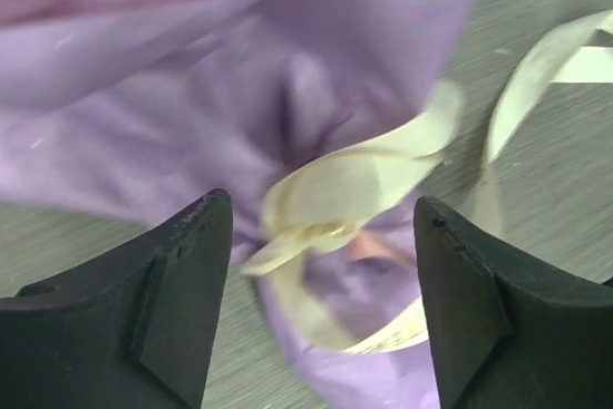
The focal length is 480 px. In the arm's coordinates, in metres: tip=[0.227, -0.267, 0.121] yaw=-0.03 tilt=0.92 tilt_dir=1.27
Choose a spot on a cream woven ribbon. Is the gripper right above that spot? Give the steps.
Cream woven ribbon: pixel (353, 183)
Spot straight below the gripper: (290, 191)
Error right in the picture ≈ 0.023 m
Error up in the picture ≈ 0.003 m
Picture right, in the arm's axes = (cos(yaw), sin(yaw)) = (cos(-0.03), sin(-0.03)) = (1.000, -0.030)
Picture up, in the arm's axes = (-sin(yaw), cos(yaw)) = (0.030, 1.000)
Move = error right × picture right + error up × picture up = 0.023 × (1.000, -0.030) + 0.003 × (0.030, 1.000) = (0.023, 0.002) m
Goal = tip + move = (0.227, -0.267) + (0.023, 0.002) = (0.250, -0.265) m
Length of the move = √(0.023² + 0.002²) = 0.023 m
Lined up (within 0.02 m)? 0.023 ≥ 0.02, so no
